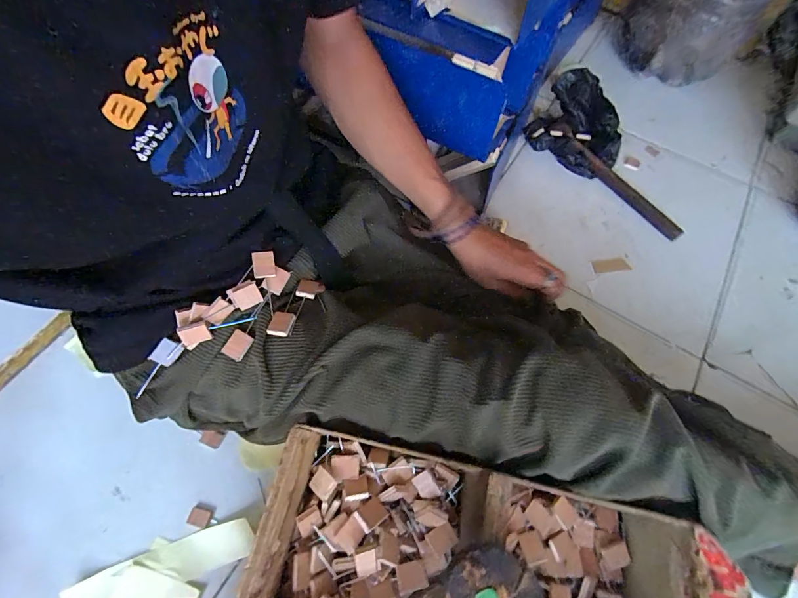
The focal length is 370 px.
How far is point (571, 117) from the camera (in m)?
0.642
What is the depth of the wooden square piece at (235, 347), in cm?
33.8
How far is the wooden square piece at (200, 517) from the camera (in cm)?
43.5
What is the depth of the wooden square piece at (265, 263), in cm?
35.7
